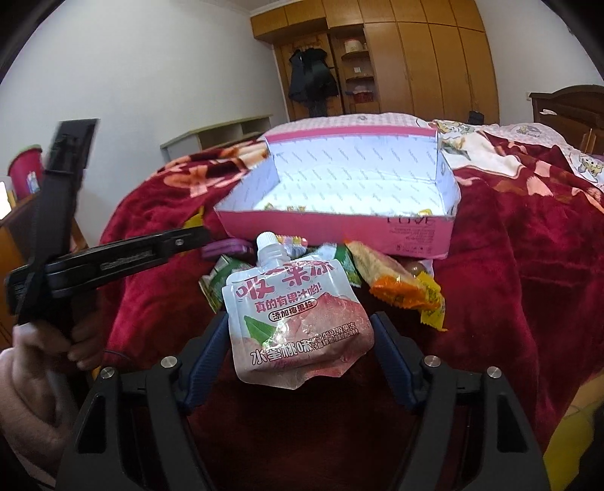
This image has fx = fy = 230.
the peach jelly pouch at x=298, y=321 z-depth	4.2 inches.
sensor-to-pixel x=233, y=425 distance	4.7 inches.
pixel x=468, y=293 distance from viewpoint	5.8 inches.
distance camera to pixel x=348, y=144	12.4 inches.
